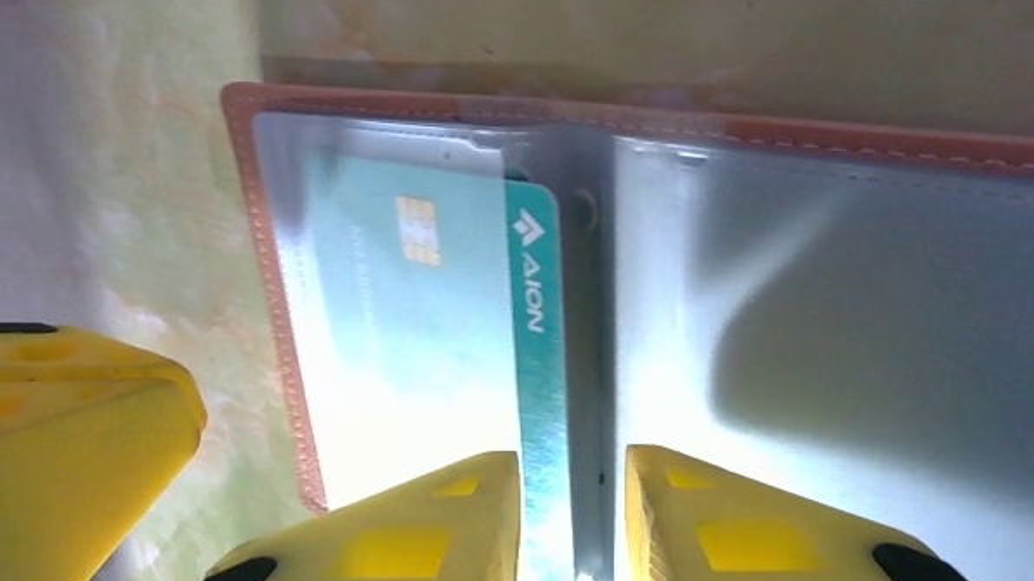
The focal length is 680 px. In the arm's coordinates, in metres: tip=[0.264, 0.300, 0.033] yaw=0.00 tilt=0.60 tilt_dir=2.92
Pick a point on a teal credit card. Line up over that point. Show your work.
Teal credit card: at (438, 262)
Going straight down, the gripper lands at: (611, 440)
Gap right in the picture ≈ -0.029 m
Gap up in the picture ≈ 0.024 m
Picture right, in the arm's axes = (cos(yaw), sin(yaw)) = (cos(0.00), sin(0.00)) = (1.000, 0.000)
Picture up, in the arm's axes = (-sin(yaw), cos(yaw)) = (0.000, 1.000)
Move = gap right · picture right + gap up · picture up = -0.029 · (1.000, 0.000) + 0.024 · (0.000, 1.000) = (-0.029, 0.024) m
Target = tip + move = (0.264, 0.300) + (-0.029, 0.024) = (0.235, 0.324) m
Length of the move = √((-0.029)² + 0.024²) = 0.038 m
Lined up before the move (within 0.02 m)? 0.038 ≥ 0.02, so no
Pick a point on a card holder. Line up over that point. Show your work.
Card holder: at (850, 314)
Going straight down, the gripper lands at: (611, 440)
Gap right in the picture ≈ 0.031 m
Gap up in the picture ≈ 0.026 m
Picture right, in the arm's axes = (cos(yaw), sin(yaw)) = (cos(0.00), sin(0.00)) = (1.000, 0.000)
Picture up, in the arm's axes = (-sin(yaw), cos(yaw)) = (0.000, 1.000)
Move = gap right · picture right + gap up · picture up = 0.031 · (1.000, 0.000) + 0.026 · (0.000, 1.000) = (0.031, 0.026) m
Target = tip + move = (0.264, 0.300) + (0.031, 0.026) = (0.295, 0.326) m
Length of the move = √(0.031² + 0.026²) = 0.040 m
Lined up before the move (within 0.02 m)? 0.040 ≥ 0.02, so no
